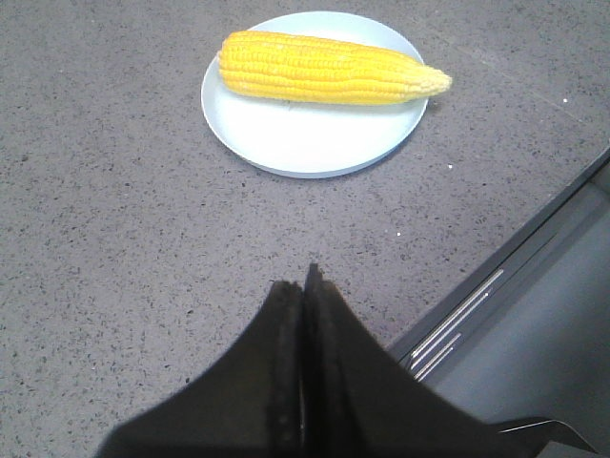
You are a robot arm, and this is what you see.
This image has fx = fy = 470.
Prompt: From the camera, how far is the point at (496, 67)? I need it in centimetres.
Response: about 40.4 centimetres

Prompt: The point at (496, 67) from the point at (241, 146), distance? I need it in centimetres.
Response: about 22.9 centimetres

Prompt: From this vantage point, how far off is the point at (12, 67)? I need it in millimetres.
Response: about 448 millimetres

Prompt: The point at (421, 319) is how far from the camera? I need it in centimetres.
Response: about 29.0 centimetres

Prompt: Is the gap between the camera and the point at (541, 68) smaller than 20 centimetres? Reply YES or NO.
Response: NO

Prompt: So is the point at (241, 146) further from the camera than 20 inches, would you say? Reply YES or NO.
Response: NO

